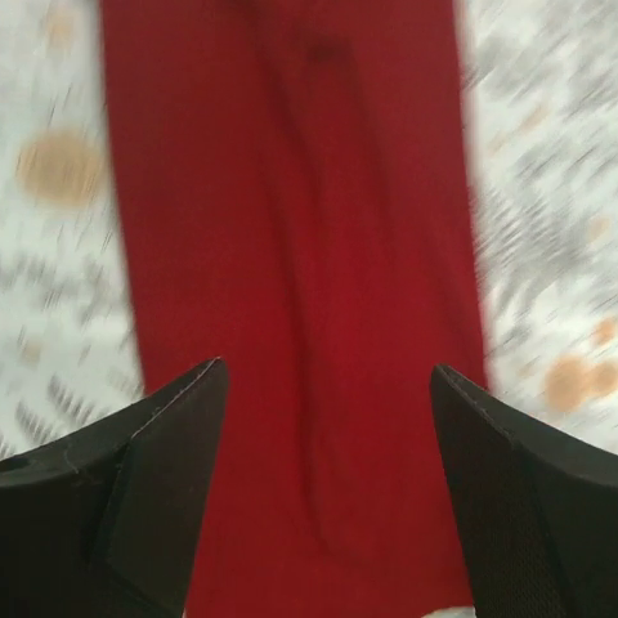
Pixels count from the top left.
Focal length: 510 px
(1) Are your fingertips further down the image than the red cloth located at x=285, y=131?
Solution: yes
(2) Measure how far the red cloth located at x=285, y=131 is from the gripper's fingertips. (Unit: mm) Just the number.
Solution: 179
